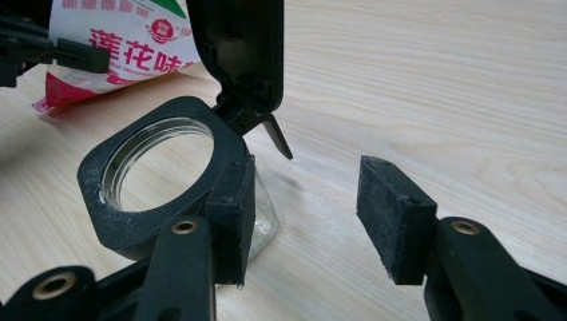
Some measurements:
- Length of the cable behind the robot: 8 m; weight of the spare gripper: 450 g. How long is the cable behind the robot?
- The cable behind the robot is 8 m long.
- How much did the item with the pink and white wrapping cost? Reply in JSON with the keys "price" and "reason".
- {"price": null, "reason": "The photo doesn't show what it cost, so I can't tell."}
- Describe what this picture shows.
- Black gripper fingers are held over a light wood-grain surface, next to an open clear jar with a black rim and lid, with a pink and white packet behind it.
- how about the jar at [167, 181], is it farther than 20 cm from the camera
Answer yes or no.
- Yes
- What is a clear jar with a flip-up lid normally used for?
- Storing food or seasonings
